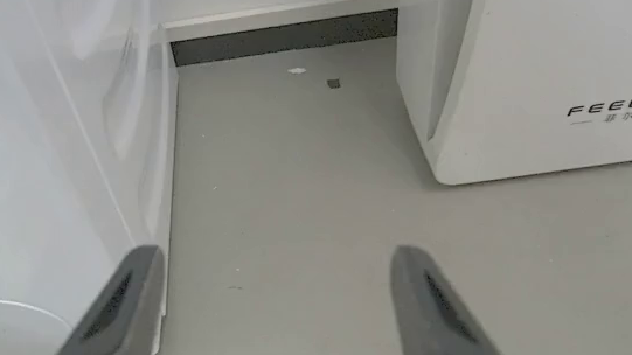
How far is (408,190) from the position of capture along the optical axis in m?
0.67

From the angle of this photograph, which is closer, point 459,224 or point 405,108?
point 459,224

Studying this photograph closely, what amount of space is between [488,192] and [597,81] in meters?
0.16

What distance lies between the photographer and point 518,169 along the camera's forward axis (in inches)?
25.53

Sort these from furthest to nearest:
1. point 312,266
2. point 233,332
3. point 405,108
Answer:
point 405,108 > point 312,266 > point 233,332

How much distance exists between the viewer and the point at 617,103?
23.10 inches

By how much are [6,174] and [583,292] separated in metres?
0.51

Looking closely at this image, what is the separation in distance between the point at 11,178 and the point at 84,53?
12.1 centimetres

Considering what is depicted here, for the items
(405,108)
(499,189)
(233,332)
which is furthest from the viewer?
(405,108)

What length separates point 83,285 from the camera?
409 mm

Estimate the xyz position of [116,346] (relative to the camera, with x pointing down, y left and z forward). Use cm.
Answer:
(2.5, 2.9, 8.1)

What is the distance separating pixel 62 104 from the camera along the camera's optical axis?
0.35 meters

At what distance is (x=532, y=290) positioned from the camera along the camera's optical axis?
1.865 feet

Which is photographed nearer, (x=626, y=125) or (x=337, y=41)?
(x=626, y=125)

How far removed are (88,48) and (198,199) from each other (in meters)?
0.29

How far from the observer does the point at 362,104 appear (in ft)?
2.61

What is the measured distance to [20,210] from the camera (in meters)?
0.35

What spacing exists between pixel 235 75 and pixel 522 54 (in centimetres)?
46.2

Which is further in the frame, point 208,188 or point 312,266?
point 208,188

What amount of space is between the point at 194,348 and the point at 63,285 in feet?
0.55

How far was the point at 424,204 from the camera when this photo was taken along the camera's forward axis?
2.150 ft

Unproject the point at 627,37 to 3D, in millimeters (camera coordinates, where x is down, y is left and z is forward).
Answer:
(-119, -267, 527)

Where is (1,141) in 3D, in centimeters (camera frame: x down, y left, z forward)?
(-2.1, 17.7, 31.3)
